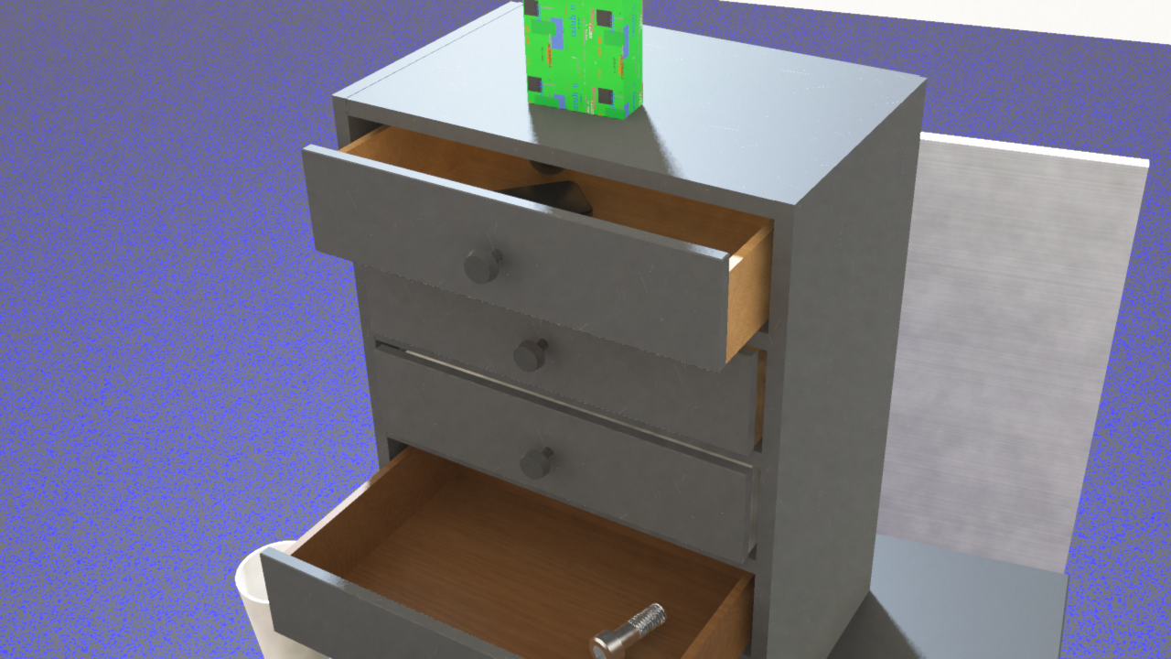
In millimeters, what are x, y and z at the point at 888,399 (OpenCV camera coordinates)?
(295, 68, 1356)

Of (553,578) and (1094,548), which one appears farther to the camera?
(1094,548)

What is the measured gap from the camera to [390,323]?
1267mm

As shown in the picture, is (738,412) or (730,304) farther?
(738,412)

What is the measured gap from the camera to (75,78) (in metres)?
5.33

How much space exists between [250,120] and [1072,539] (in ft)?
10.55

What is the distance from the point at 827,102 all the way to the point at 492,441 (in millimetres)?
423

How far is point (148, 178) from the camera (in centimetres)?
455.6

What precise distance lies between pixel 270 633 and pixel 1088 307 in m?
1.04

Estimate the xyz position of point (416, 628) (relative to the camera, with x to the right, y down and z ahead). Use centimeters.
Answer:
(-14.0, 24.7, 115.3)

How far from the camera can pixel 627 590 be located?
131.1 cm

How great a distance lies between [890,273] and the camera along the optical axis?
1.25m

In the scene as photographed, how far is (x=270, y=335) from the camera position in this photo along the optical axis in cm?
371.5

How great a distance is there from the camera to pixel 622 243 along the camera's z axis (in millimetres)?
1003

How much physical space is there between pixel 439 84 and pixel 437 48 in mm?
86

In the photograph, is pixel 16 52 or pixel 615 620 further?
pixel 16 52

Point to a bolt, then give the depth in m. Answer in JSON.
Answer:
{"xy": [627, 633], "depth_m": 1.230}

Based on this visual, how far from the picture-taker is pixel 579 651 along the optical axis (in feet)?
4.09
